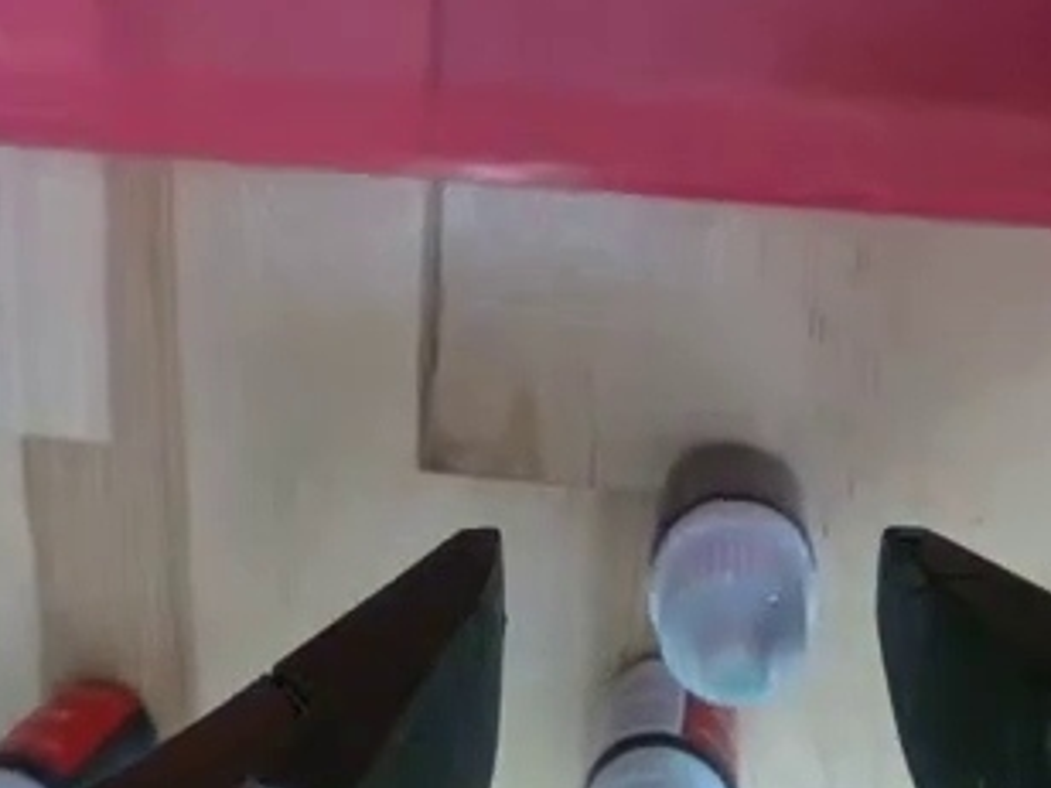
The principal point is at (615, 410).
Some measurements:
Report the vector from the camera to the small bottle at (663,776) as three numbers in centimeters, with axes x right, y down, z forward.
(0.6, 4.1, 12.3)
